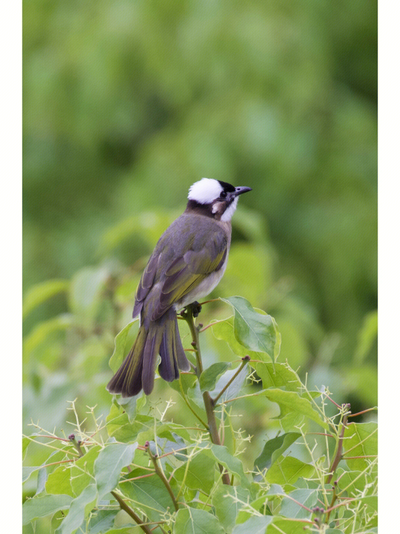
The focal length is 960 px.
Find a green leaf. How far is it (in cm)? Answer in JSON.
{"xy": [294, 405], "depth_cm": 62.9}
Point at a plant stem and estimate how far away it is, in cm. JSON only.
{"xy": [206, 394], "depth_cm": 66.1}
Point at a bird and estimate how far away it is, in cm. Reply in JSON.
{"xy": [177, 283], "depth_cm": 80.6}
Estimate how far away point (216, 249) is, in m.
0.862
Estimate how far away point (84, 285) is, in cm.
94.5
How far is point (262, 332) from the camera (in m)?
0.648
